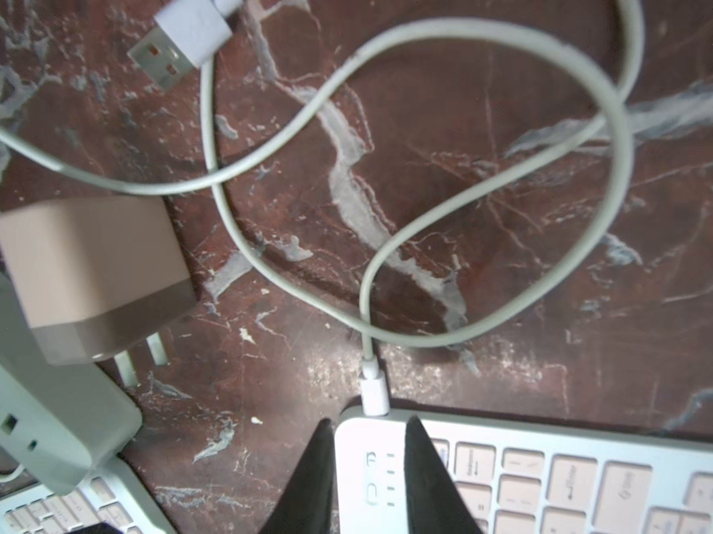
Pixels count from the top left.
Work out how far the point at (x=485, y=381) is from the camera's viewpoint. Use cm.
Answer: 11.1 centimeters
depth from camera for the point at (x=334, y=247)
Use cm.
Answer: 11.0 centimeters
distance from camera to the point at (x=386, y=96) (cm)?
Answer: 9.3 centimeters
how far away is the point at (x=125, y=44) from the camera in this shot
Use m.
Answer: 0.107 meters
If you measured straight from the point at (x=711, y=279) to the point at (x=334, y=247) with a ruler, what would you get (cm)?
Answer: 11.8 centimeters
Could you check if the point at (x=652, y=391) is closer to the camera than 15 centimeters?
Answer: Yes
